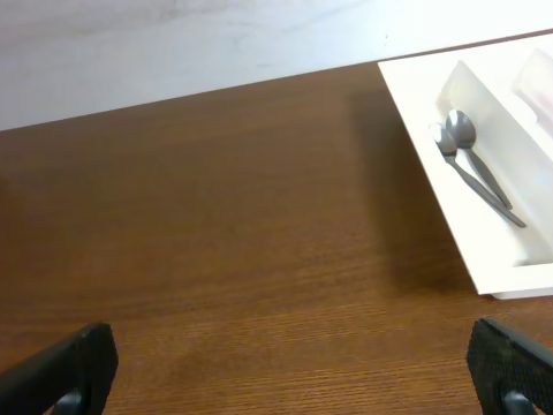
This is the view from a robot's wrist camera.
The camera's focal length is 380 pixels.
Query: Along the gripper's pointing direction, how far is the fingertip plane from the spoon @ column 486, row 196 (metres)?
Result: 0.222
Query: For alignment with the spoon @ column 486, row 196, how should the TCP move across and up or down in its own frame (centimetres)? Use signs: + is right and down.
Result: [16.5, 6.0]
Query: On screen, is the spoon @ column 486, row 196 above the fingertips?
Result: yes
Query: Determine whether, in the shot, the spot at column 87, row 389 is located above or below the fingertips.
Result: below
